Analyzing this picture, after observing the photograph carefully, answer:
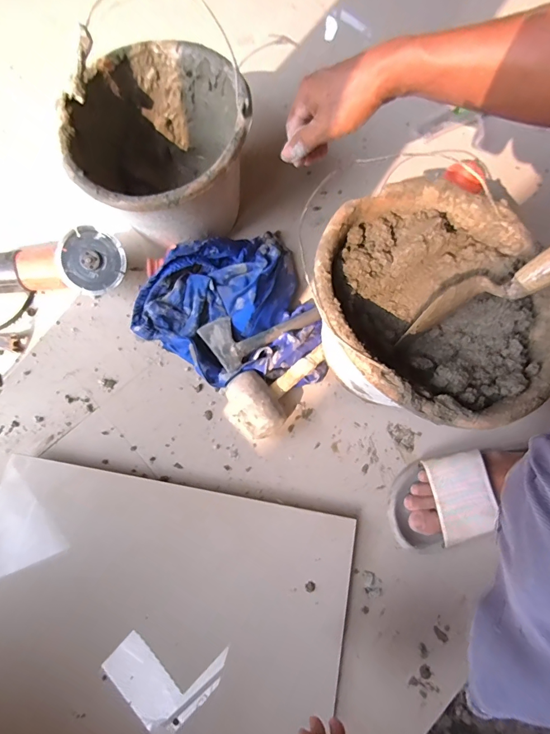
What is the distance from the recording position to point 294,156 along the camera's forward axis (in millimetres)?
411

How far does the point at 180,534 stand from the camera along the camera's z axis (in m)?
0.516

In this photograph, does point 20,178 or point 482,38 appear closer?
point 482,38

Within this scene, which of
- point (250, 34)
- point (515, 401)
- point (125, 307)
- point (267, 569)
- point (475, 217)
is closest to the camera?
point (515, 401)

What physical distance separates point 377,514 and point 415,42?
51.9 centimetres

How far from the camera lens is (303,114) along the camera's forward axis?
15.48 inches

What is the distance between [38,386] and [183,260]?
0.985ft

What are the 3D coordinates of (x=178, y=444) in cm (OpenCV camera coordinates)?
(-14.5, 11.6, 57.8)

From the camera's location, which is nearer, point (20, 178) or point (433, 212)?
point (433, 212)

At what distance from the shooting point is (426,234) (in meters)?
0.423

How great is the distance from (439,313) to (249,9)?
868 millimetres

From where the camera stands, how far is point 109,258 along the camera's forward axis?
584 millimetres

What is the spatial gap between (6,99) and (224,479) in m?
0.889

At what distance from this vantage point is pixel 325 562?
1.656 ft

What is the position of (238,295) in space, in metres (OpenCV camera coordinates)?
(-0.056, -0.109, 0.592)

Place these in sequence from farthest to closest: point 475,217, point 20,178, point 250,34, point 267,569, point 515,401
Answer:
point 250,34 > point 20,178 > point 267,569 > point 475,217 > point 515,401

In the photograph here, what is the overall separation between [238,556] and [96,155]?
598mm

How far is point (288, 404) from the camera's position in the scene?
586 millimetres

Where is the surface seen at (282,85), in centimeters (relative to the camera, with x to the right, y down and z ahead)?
(1.6, -60.1, 82.9)

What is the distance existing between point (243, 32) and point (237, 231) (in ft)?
1.616

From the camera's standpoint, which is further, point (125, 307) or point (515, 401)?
point (125, 307)

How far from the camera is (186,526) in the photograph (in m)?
0.516

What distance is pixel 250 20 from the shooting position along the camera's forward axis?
2.760ft
